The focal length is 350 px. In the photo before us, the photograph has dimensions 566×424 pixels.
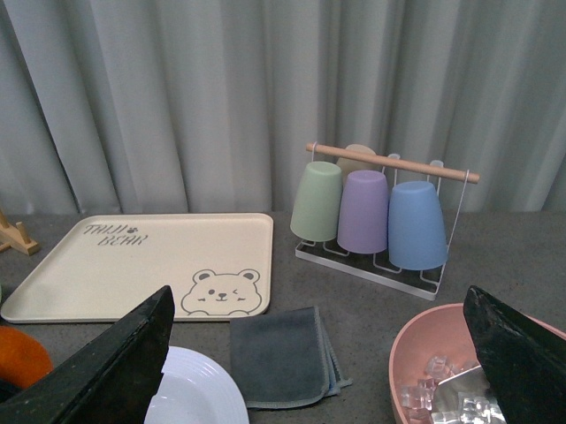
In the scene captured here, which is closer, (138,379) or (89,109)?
(138,379)

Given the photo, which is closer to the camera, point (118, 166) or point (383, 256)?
point (383, 256)

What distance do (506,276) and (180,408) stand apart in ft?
1.672

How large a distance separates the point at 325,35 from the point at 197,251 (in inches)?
16.72

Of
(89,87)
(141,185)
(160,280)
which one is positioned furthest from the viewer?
(141,185)

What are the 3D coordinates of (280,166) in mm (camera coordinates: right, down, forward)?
(-5, -100, 711)

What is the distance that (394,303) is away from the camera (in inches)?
19.95

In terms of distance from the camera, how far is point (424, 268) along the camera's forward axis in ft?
1.544

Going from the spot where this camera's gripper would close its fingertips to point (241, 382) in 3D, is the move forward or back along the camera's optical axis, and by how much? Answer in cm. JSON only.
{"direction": "forward", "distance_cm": 29.6}

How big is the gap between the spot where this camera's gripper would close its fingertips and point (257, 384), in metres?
0.337

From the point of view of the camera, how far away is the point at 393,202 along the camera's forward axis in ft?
1.554

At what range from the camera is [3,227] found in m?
0.626

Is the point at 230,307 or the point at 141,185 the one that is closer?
the point at 230,307

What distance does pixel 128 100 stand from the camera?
0.605 metres

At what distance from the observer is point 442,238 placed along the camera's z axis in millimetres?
471

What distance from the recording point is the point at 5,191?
725 mm

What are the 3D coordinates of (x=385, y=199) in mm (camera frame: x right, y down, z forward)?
(141, -24, 488)

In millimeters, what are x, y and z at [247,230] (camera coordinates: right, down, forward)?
(-69, 27, 676)

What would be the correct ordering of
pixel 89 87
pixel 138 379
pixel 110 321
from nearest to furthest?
1. pixel 138 379
2. pixel 110 321
3. pixel 89 87

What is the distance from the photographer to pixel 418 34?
0.598 metres

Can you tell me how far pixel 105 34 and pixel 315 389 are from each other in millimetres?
590

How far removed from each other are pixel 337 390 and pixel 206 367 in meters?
0.145

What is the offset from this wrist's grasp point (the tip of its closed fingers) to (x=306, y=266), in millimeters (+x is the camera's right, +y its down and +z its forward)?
(30, 60, 481)

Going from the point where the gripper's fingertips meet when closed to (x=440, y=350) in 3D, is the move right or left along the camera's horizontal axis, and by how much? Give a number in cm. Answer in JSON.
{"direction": "right", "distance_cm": 16.0}

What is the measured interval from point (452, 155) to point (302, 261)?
0.393m

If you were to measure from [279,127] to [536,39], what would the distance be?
454 millimetres

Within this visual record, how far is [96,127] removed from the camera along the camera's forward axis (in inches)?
26.17
